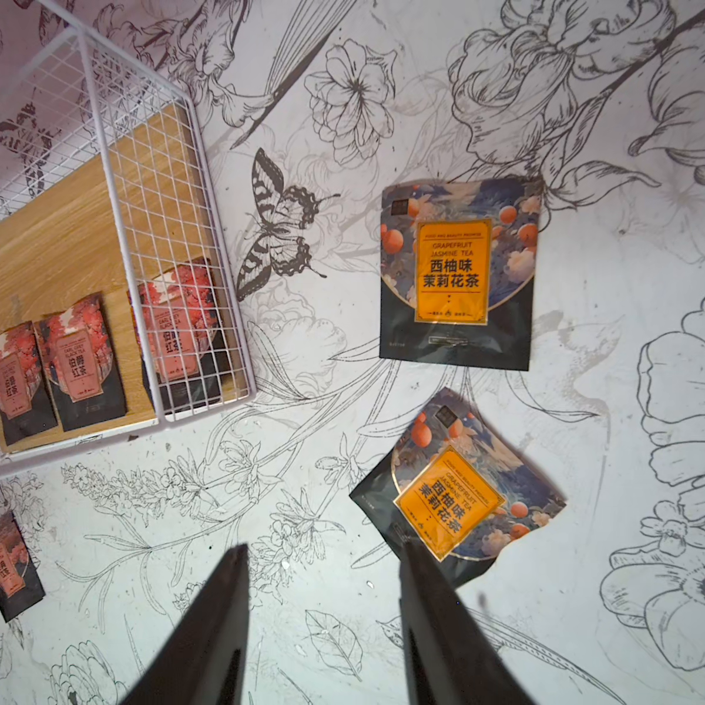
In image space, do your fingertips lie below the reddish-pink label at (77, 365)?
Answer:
Yes.
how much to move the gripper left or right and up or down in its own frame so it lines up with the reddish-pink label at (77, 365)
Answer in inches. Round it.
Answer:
You'd move 8 inches to the left and 3 inches down.
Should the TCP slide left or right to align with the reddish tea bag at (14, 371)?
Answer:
Left!
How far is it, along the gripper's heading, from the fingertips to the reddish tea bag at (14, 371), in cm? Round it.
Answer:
About 24 centimeters.
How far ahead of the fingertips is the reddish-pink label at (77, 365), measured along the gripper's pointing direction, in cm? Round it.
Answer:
Roughly 21 centimeters ahead of the tips.
